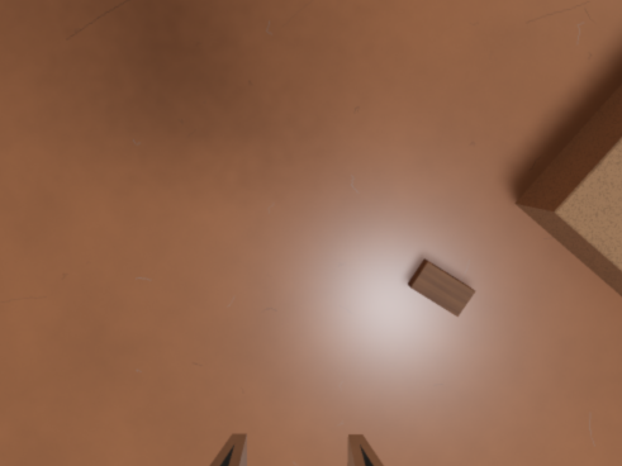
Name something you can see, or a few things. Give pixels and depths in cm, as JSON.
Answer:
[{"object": "block", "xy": [441, 288], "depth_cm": 29.2}]

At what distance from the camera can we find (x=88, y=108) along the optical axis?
287 millimetres

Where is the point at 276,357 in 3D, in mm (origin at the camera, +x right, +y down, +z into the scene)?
(-21, 77, 309)

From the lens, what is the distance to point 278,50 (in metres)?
0.283

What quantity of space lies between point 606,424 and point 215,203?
0.279 m

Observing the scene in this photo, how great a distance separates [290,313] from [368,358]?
2.20 inches

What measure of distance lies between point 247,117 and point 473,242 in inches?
5.97

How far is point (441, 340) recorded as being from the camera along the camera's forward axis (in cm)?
30.7

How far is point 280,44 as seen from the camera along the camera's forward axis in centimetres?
28.2

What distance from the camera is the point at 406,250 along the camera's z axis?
299 millimetres

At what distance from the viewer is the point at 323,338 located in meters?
0.307

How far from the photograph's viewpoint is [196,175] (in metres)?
0.293

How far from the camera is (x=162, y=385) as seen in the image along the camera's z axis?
0.311 meters

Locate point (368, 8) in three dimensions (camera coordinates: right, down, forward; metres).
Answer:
(0.032, -0.125, 0.279)
